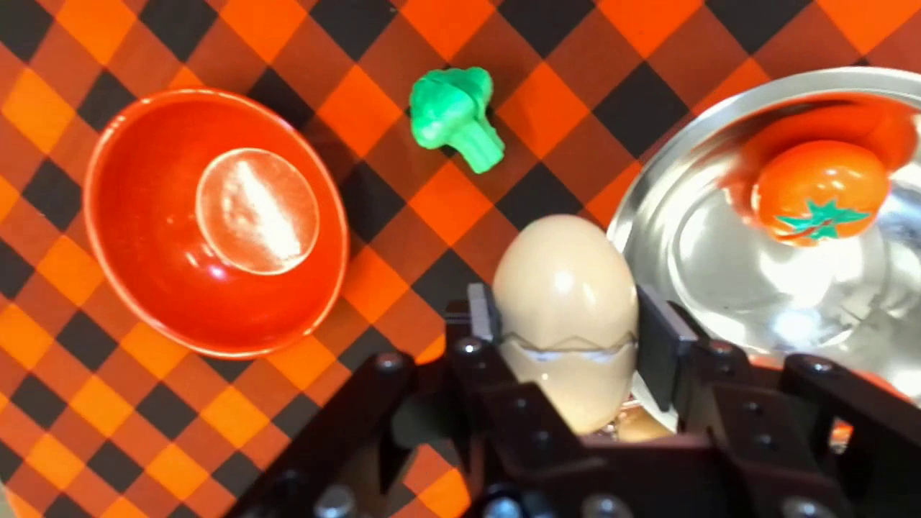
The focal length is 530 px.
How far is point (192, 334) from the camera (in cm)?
33.6
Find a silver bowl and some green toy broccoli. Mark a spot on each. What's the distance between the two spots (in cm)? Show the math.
Silver bowl: at (823, 301), depth ≈ 31.2 cm
Green toy broccoli: at (452, 92), depth ≈ 27.0 cm
Difference in the image plane ≈ 24.5 cm
Depth difference = 31.2 - 27.0 = 4.2 cm
Distance = √(difference in the image plane² + depth difference²) = √(24.5² + 4.2²) = 24.9 cm
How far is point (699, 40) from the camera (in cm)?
29.4
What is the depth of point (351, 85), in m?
0.327
